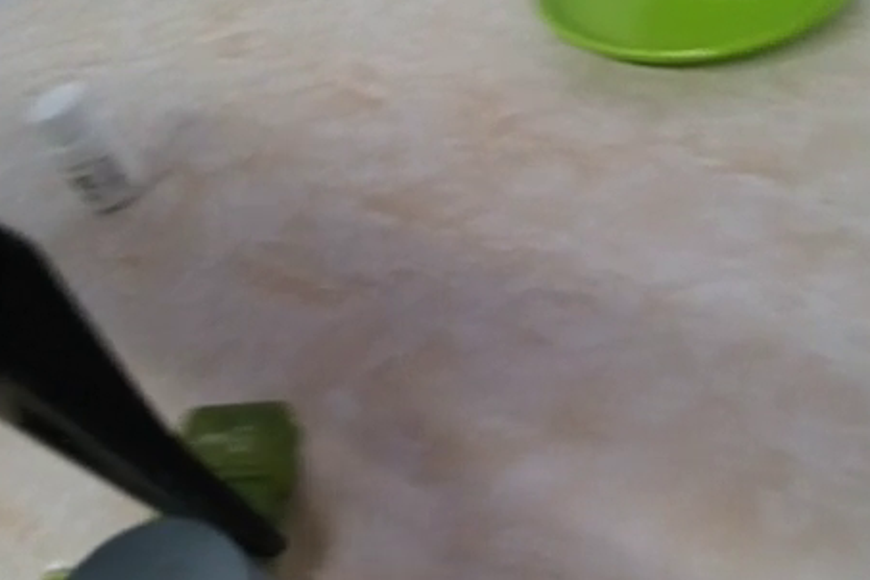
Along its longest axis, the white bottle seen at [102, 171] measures 6.5 cm.
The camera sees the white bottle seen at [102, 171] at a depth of 44.0 cm.
